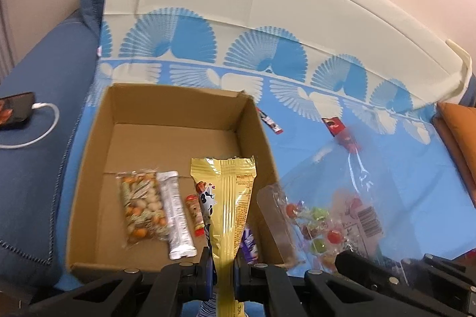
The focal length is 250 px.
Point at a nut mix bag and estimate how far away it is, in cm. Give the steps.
Position in the image: (142, 208)
Opposite edges: (123, 210), (162, 204)
Apparent span = sqrt((162 - 123)^2 + (210 - 204)^2) = 39 px
Physical span: about 6.3 cm
Distance = focal length * physical span / apparent span = 250 * 6.3 / 39 = 40.4 cm
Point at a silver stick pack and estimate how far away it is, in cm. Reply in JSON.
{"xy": [177, 217], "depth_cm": 39.1}
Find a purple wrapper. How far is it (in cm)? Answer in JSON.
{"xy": [249, 247], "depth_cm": 36.8}
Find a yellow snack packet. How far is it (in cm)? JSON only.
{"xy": [229, 210], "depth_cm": 13.5}
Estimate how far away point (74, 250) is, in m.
0.248
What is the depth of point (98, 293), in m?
0.075
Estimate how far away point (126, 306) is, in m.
0.072
